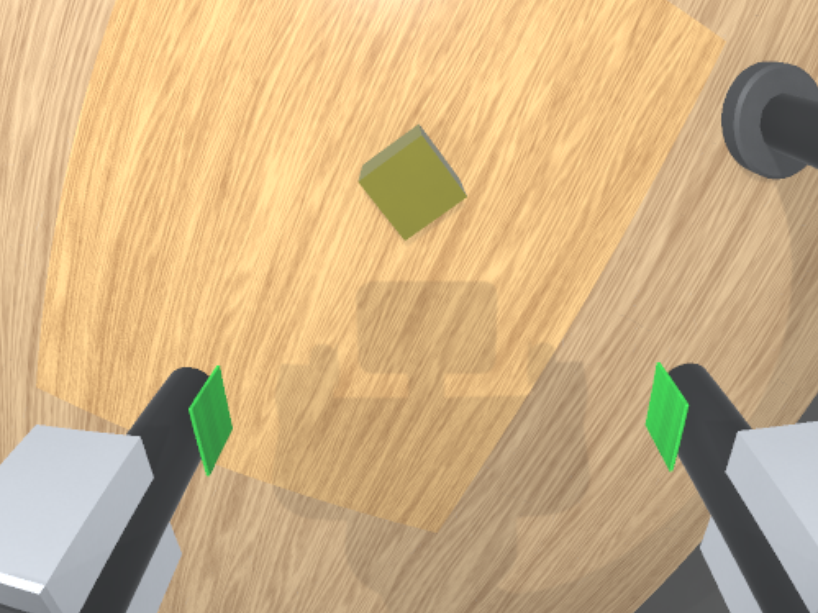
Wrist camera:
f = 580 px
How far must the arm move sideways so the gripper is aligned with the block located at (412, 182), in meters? left by 0.015
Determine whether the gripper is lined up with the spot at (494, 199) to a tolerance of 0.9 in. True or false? false
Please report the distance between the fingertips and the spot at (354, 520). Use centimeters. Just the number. 44.8
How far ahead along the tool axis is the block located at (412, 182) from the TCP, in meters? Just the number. 0.236
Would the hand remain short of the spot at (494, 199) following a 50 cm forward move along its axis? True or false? false
